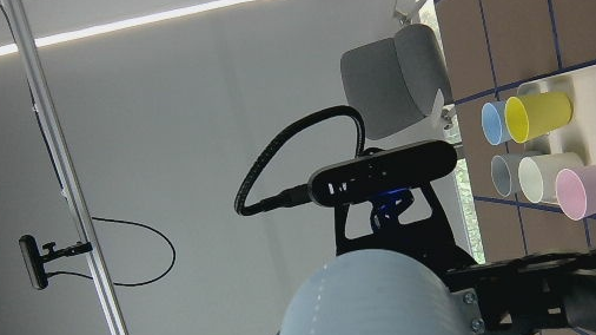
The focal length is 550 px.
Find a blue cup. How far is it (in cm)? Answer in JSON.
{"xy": [494, 111], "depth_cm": 96.6}
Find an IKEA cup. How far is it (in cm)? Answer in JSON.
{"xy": [532, 115], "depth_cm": 87.4}
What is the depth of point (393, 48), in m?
2.294
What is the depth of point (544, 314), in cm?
24.1
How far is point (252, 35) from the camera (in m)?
2.366
